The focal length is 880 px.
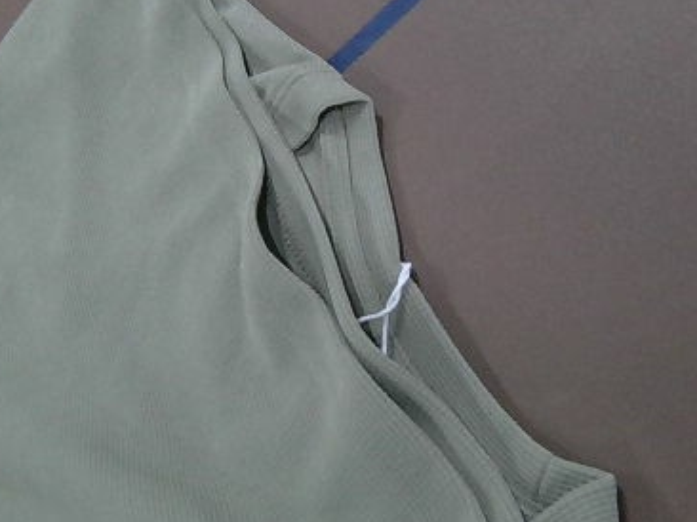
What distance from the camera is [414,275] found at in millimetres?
299

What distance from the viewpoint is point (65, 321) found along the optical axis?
1.284ft

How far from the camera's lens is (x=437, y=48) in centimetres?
31.6

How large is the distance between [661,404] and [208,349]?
0.173 meters

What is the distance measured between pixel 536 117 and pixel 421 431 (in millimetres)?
108

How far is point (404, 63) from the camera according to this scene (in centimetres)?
32.3

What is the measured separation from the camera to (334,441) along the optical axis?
11.55 inches

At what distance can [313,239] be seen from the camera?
1.046ft

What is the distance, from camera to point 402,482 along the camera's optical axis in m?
0.274

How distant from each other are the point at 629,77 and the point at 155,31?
0.232m

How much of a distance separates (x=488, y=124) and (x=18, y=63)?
0.286 m

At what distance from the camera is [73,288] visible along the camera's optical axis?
0.396m

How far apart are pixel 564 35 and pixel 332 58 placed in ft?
0.322

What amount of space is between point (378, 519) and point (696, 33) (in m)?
0.180

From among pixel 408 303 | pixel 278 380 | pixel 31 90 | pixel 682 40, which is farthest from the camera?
pixel 31 90

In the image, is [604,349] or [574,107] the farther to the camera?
[574,107]

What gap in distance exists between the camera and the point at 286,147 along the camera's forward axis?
339 mm

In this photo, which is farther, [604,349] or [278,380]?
[278,380]

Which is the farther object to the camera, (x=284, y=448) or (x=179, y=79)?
(x=179, y=79)

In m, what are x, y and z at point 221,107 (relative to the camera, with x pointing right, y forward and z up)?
(-0.051, 0.367, 0.063)

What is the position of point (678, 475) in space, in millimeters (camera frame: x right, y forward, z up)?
(89, 232, -58)

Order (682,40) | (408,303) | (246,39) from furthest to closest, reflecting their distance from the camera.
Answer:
(246,39)
(408,303)
(682,40)

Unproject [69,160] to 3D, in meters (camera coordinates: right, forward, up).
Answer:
(-0.129, 0.425, 0.047)
